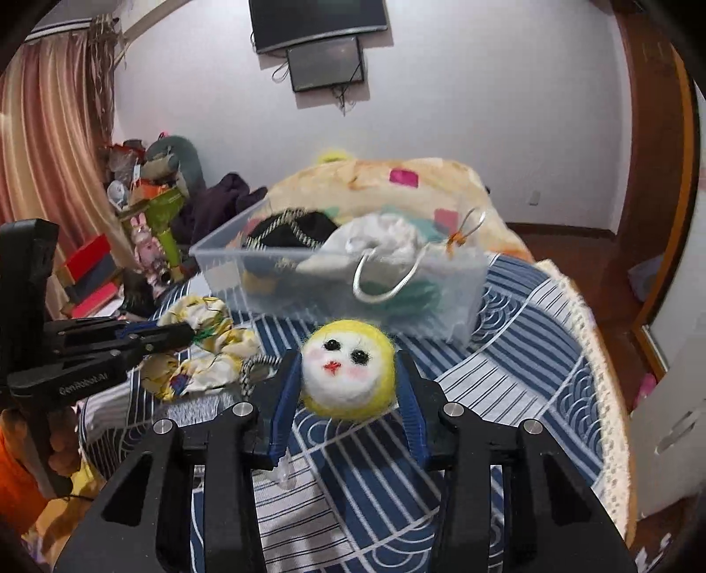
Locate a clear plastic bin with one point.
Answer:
(337, 281)

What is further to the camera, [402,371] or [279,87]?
[279,87]

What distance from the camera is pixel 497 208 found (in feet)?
4.856

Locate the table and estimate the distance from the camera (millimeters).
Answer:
[508,366], 173 millimeters

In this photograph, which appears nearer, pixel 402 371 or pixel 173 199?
pixel 402 371

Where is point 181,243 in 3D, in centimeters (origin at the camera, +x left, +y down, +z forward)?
(61.0, -18.7, 87.3)

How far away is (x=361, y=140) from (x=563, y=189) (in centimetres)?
137.5

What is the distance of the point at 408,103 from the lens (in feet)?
3.897

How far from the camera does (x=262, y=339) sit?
232 millimetres

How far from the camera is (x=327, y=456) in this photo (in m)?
0.143

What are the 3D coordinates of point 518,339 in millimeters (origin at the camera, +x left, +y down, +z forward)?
(-141, 37, 188)

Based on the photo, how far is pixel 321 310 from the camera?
0.226 metres

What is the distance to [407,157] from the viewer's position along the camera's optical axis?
1.388m

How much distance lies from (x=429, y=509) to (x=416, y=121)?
5.234 feet

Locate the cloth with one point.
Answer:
(208, 344)

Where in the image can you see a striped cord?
(252, 370)

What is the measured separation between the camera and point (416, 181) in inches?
28.01

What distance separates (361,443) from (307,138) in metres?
1.599

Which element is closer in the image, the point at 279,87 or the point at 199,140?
the point at 279,87

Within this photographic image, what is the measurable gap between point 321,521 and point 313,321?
0.535 feet

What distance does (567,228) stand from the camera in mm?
1429
